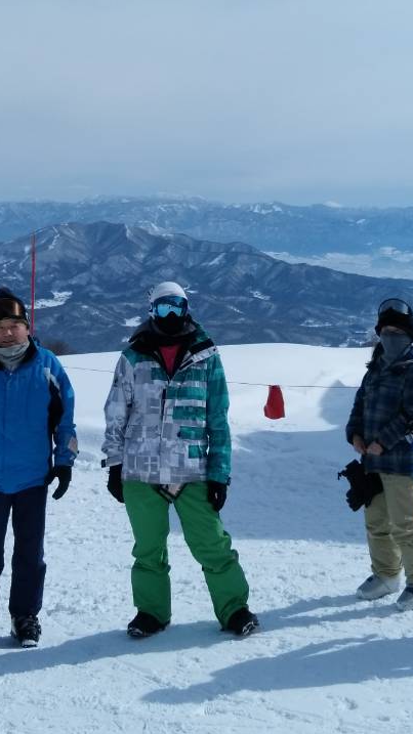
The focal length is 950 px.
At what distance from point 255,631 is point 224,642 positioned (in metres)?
0.22

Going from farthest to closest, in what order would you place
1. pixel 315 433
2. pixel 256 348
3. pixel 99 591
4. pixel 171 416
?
1. pixel 256 348
2. pixel 315 433
3. pixel 99 591
4. pixel 171 416

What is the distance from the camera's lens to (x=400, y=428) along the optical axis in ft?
18.7

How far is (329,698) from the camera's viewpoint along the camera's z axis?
4.67m

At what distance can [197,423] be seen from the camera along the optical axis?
524 centimetres

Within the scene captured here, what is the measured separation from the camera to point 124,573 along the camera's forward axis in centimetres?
699

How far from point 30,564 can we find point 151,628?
759 millimetres

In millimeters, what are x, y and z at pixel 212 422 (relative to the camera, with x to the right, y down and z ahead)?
(35, 289, 5270)

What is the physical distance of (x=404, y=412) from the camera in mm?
5714

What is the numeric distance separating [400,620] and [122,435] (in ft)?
6.46

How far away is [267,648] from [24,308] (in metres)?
2.23

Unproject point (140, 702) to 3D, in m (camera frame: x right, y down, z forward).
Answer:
(-0.30, 1.52, 4.68)

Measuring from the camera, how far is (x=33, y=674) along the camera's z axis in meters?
5.08

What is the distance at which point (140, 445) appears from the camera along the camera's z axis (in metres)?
5.27

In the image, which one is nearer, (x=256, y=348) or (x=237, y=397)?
(x=237, y=397)

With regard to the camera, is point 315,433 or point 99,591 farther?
point 315,433

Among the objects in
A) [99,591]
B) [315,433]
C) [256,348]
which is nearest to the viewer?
[99,591]

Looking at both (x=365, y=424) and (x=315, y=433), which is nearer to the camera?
(x=365, y=424)

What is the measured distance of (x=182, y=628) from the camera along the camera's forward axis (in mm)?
5715

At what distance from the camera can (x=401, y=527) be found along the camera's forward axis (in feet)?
19.3

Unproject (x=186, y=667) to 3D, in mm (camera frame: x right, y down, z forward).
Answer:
(-100, 1488, 5074)

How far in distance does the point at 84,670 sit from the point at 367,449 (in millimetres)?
1993

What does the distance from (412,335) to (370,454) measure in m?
0.76
